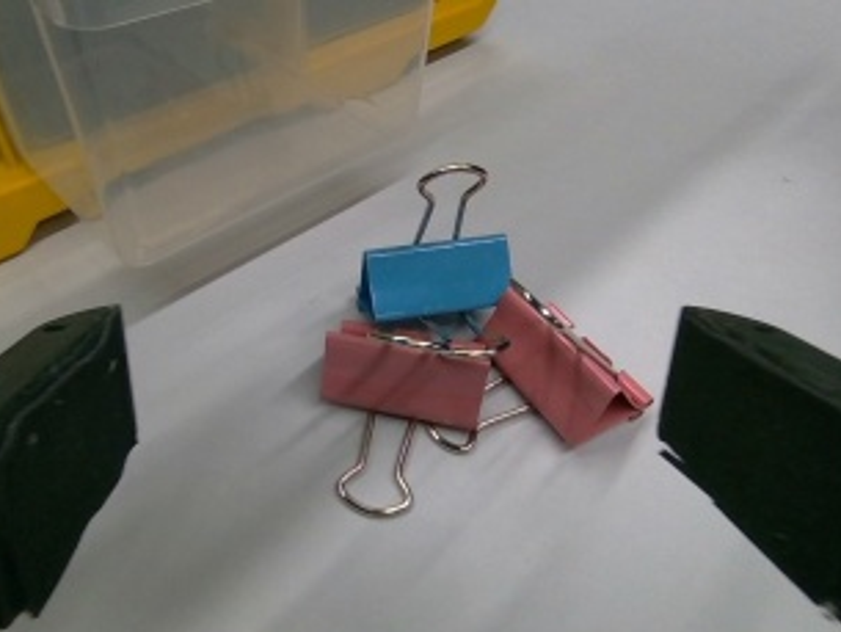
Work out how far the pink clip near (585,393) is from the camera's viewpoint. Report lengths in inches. about 5.8in
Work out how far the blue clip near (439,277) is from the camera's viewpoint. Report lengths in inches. about 6.6in
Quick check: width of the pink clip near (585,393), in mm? about 22mm
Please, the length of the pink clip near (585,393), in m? about 0.042m
